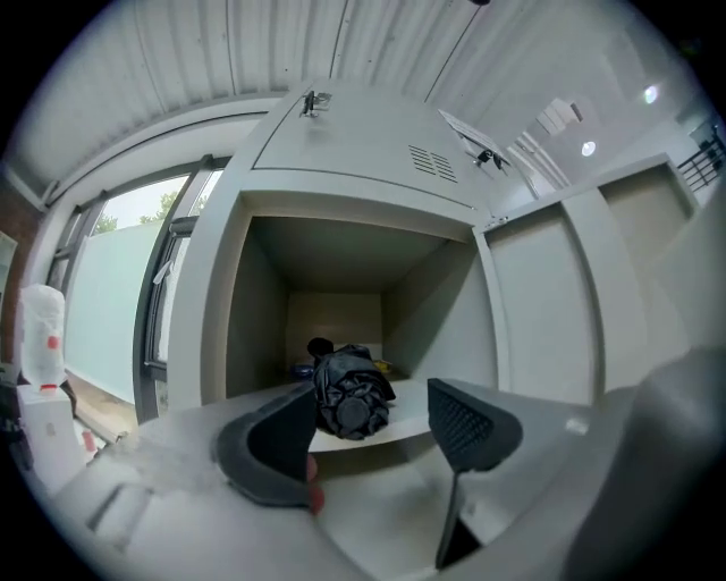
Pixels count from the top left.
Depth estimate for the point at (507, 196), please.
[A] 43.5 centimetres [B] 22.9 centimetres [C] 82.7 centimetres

[B] 22.9 centimetres

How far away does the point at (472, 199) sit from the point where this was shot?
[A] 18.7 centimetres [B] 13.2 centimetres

[A] 18.7 centimetres

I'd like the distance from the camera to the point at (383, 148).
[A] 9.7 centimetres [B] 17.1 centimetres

[B] 17.1 centimetres

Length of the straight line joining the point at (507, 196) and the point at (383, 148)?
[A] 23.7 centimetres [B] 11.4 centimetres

[A] 23.7 centimetres

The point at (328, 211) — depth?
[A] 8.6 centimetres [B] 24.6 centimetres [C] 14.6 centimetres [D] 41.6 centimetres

[C] 14.6 centimetres

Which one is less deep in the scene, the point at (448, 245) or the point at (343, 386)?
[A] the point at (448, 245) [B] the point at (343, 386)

[B] the point at (343, 386)

